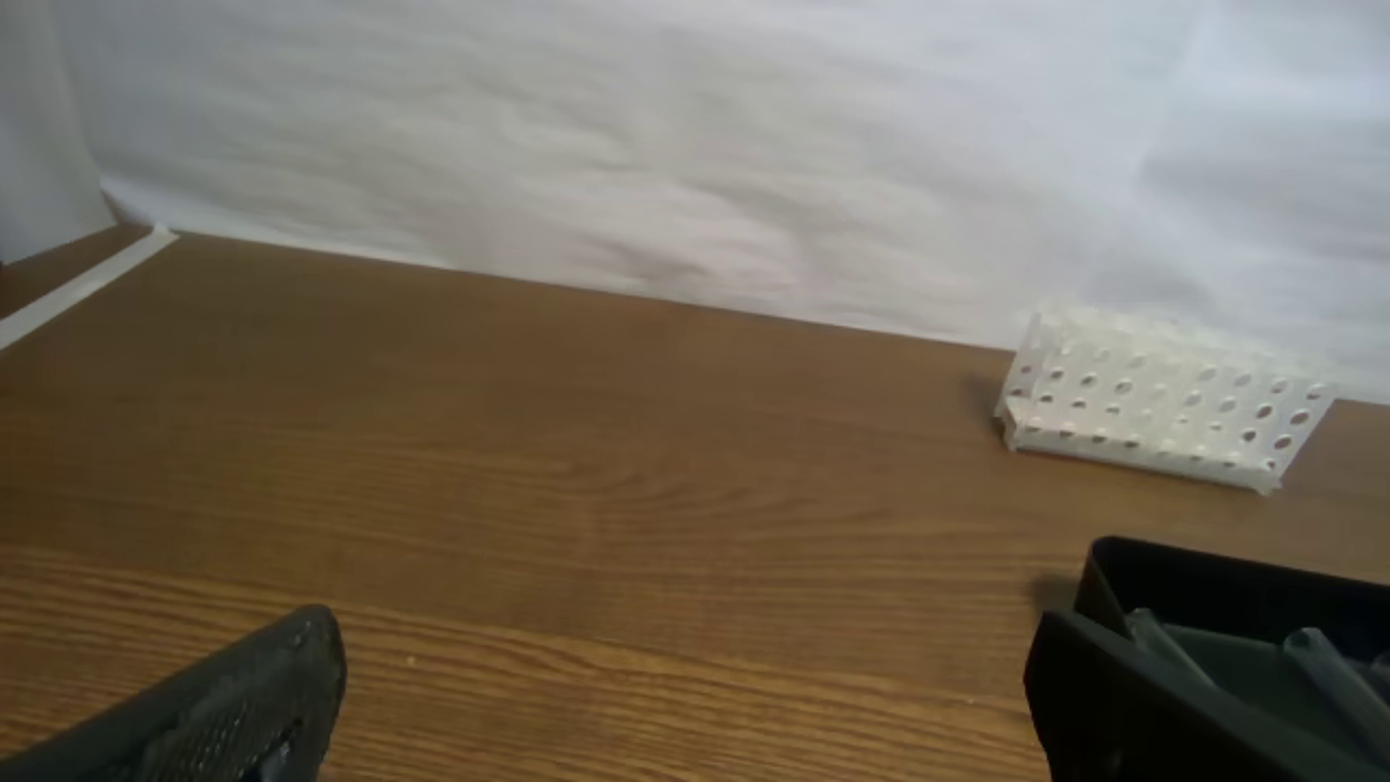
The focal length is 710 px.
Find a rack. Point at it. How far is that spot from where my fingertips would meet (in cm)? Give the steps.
Where the fingertips would meet: pixel (681, 653), depth ≈ 9.6 cm
Rack: pixel (1163, 396), depth ≈ 44.6 cm
Ahead = object depth - fingertip depth = 44.6 - 9.6 = 35.0 cm
Right of the fingertips ≈ 30.9 cm
Down from the fingertips ≈ -3.4 cm
Straight-line distance = sqrt(ahead^2 + right^2 + down^2) = sqrt(35.0^2 + 30.9^2 + (-3.4)^2) = 46.8 cm
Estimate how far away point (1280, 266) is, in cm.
57.5
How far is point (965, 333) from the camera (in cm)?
63.0
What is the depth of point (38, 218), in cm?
63.0
